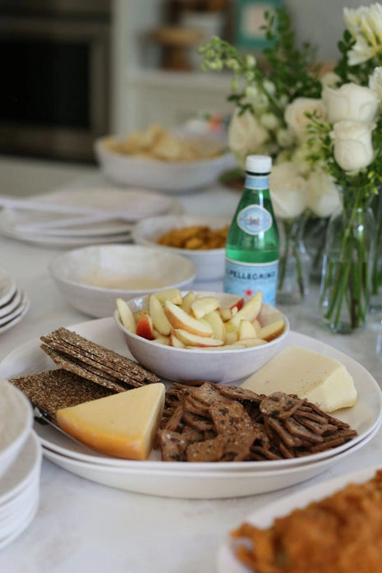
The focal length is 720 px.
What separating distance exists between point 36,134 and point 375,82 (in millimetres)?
3015

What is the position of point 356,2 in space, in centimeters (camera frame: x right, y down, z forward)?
(80, -137, 348)

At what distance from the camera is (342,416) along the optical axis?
0.92 m

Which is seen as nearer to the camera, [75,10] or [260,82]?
[260,82]

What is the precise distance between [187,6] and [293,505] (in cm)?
356

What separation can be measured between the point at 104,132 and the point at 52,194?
2.00 meters

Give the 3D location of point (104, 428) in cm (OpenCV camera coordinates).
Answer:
(-9, 15, 79)

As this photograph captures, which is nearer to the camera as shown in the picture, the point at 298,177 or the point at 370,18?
the point at 370,18

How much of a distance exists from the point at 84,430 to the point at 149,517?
0.12 m

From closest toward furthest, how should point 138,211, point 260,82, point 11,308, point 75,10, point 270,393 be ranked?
point 270,393 < point 11,308 < point 260,82 < point 138,211 < point 75,10

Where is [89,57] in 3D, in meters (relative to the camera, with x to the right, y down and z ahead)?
(-0.51, -1.15, 3.64)

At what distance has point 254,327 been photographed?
1.05 metres

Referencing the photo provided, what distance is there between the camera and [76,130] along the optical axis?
3.79 meters

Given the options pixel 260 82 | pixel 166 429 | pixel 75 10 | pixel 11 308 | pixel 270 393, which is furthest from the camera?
pixel 75 10

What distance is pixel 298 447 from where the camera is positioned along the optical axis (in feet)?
2.68

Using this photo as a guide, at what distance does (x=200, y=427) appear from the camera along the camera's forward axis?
812 mm

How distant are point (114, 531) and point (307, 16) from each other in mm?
3413

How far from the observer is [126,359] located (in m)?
0.96

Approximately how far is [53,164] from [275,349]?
3.08 metres

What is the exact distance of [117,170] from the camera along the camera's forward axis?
2039 millimetres

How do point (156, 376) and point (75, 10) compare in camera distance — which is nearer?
point (156, 376)

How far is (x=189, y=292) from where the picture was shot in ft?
3.61

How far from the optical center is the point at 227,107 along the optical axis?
3602mm
